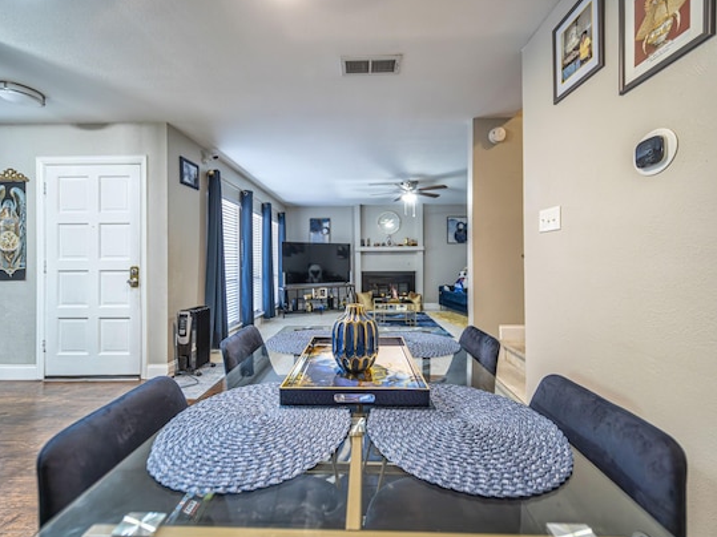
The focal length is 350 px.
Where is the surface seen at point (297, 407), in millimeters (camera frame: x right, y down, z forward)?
(-179, 405, 1026)

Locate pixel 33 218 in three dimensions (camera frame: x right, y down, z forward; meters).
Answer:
(-3.08, -0.48, 3.30)

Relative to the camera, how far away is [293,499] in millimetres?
671

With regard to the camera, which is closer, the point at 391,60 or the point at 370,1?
the point at 370,1

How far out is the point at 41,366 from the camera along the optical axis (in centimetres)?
330

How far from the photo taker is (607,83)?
1.46m

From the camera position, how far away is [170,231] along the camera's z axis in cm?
338

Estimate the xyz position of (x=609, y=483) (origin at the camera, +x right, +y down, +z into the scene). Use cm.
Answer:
(51, 43, 72)

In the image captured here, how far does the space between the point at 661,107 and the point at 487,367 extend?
1139 millimetres

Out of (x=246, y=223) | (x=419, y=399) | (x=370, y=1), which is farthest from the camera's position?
(x=246, y=223)

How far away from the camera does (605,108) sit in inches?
57.7

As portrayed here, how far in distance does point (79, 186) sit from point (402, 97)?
3.11 metres

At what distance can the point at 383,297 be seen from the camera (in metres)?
7.41

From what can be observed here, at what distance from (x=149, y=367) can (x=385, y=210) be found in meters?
5.86

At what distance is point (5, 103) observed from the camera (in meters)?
2.79

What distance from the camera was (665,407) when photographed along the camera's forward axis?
118cm

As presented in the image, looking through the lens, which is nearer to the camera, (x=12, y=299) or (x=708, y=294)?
(x=708, y=294)

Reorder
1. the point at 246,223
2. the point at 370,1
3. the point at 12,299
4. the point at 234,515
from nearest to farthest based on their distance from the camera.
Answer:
the point at 234,515
the point at 370,1
the point at 12,299
the point at 246,223

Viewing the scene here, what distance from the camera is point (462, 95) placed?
2.72 m

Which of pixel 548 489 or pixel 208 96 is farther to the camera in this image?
pixel 208 96

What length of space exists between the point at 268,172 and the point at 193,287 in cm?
207

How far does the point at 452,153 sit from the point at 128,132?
3.45 meters

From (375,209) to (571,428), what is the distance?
7.35 meters
